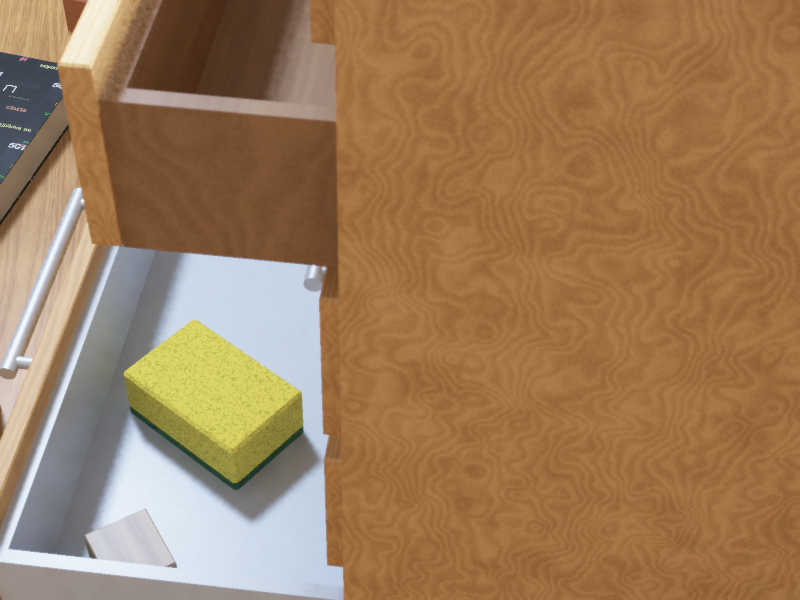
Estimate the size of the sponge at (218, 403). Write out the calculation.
True size: about 10.4 cm
Endpoints: (149, 352), (281, 451)
Size in the image = sqrt((281 - 149)^2 + (451 - 352)^2) = 165 px
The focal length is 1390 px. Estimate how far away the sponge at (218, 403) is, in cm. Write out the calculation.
Depth = focal length * true size / size in the image = 1390 * 10.4 / 165 = 87.6 cm
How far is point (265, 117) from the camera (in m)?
0.492
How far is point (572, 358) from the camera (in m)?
0.529
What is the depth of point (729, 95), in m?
0.433
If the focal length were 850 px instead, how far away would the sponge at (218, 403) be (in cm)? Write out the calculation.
Depth = focal length * true size / size in the image = 850 * 10.4 / 165 = 53.6 cm
